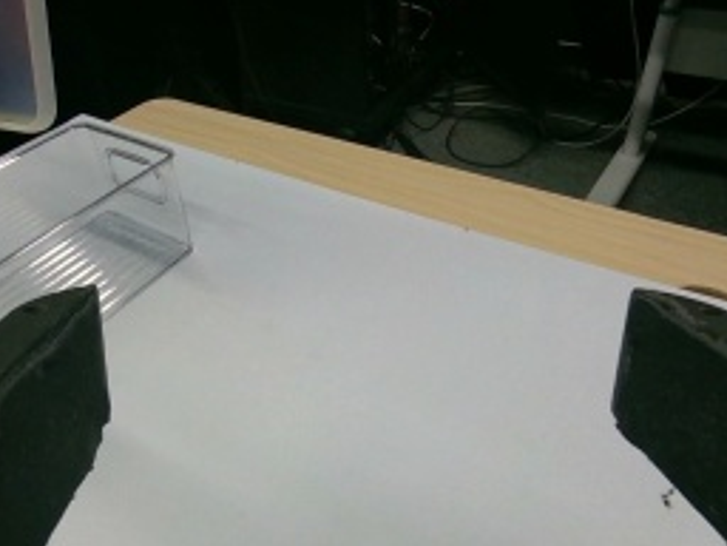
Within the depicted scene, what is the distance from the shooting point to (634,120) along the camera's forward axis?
1.583 m

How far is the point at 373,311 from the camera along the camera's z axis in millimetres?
358

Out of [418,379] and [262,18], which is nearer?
[418,379]

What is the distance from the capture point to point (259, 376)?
1.057 ft

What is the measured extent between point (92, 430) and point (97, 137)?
351mm

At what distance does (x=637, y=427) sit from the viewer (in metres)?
0.094

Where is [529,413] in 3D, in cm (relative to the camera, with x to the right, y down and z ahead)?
(7.8, 6.7, 30.0)

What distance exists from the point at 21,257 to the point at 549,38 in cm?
157.5

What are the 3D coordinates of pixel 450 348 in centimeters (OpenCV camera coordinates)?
(4.5, 4.0, 33.4)

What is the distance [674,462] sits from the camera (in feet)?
0.285

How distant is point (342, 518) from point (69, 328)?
0.208m

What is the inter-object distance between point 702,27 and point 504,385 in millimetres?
1455

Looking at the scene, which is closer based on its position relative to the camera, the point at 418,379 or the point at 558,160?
the point at 418,379

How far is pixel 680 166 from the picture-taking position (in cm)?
167.3

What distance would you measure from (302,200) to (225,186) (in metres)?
0.066

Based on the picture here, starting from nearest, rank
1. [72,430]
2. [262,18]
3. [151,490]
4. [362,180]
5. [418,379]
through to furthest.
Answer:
[72,430] → [151,490] → [418,379] → [362,180] → [262,18]

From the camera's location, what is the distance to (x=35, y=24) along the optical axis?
25.5 centimetres

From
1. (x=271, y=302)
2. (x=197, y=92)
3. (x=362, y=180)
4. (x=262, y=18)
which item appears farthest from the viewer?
(x=197, y=92)

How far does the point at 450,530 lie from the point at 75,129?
0.334 meters

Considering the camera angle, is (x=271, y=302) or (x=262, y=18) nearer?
(x=271, y=302)

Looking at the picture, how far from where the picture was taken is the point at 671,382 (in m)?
0.086

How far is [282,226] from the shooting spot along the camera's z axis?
425mm

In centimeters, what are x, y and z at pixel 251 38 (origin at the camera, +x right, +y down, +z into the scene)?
(-30.3, -62.9, 163.9)
